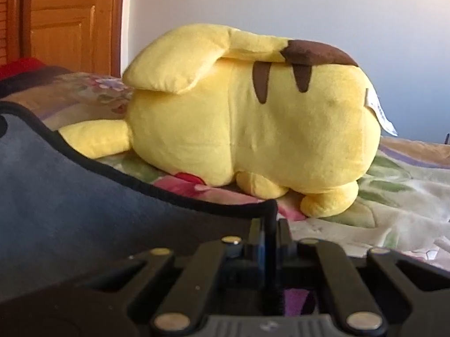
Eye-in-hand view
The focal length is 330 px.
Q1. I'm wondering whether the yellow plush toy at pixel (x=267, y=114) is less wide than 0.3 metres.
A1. Yes

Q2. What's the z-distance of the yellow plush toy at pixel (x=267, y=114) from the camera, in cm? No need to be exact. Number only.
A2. 42

